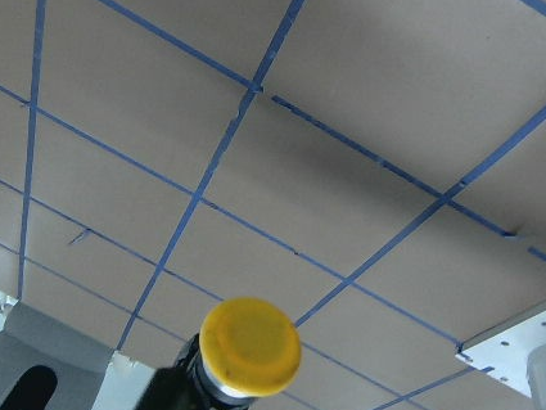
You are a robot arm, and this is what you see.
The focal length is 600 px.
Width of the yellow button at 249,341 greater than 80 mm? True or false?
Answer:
false
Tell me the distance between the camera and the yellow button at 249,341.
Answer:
287 mm
